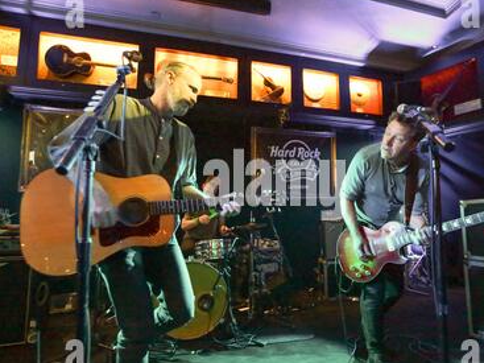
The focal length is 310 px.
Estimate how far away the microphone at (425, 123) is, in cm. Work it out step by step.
Opposite edges: (401, 103), (451, 150)
True size across the view ≈ 43.2 cm
Size in the image = √((451 - 401)² + (150 - 103)²) = 69 px
Distance = focal length · true size / size in the image = 310 · 43.2 / 69 = 194.1 cm
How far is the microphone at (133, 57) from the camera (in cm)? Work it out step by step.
Opposite edges: (122, 54), (142, 57)
True size across the view ≈ 12.0 cm
Size in the image = √((142 - 122)² + (57 - 54)²) = 20 px
Distance = focal length · true size / size in the image = 310 · 12.0 / 20 = 186.0 cm
